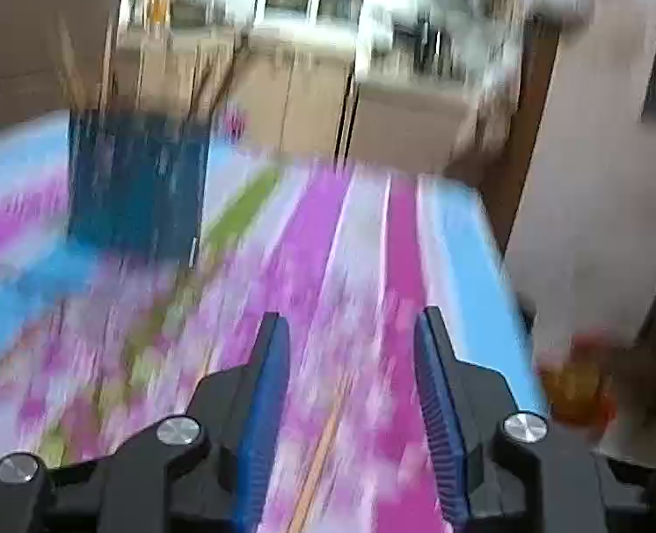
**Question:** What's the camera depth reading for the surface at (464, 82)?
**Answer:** Approximately 2315 millimeters

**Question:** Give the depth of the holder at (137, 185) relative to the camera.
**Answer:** Approximately 459 millimeters

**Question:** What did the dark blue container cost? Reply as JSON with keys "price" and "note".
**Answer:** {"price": null, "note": "can't tell the price from a photo"}

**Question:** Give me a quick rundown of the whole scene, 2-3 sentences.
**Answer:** A gripper is over a table covered with a colourful striped, floral-looking cloth, and a thin wooden stick lies on the cloth near the jaws. A dark blue container with several thin sticks standing in it is at the left, with cabinets and a cluttered counter behind. The picture is quite motion-blurred.

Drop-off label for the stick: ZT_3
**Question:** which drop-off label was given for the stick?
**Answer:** The drop-off label for the stick is ZT_3.

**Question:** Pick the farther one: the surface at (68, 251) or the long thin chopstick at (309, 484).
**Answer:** The surface at (68, 251)

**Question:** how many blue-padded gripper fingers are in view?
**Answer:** There are two blue-padded gripper fingers in view.

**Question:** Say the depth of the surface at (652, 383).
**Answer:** Approximately 1539 millimeters

